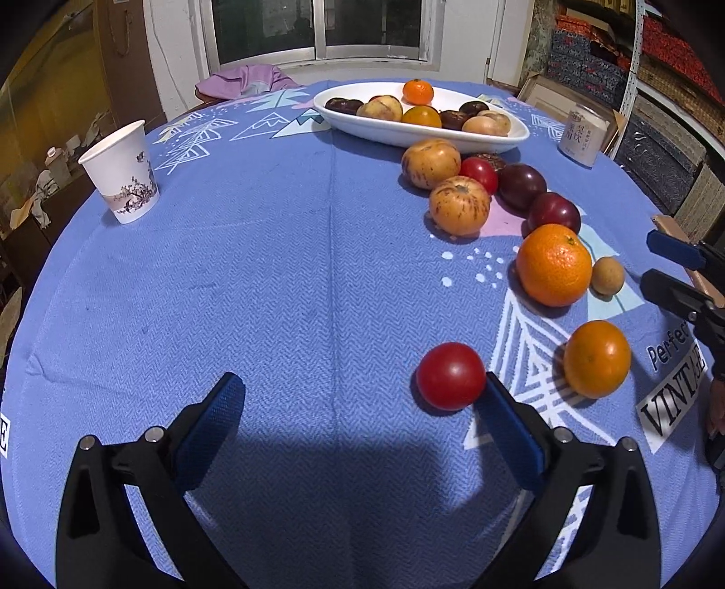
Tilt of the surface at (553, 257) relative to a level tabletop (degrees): 40
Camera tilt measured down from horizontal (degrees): 53
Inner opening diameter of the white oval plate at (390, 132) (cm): 24
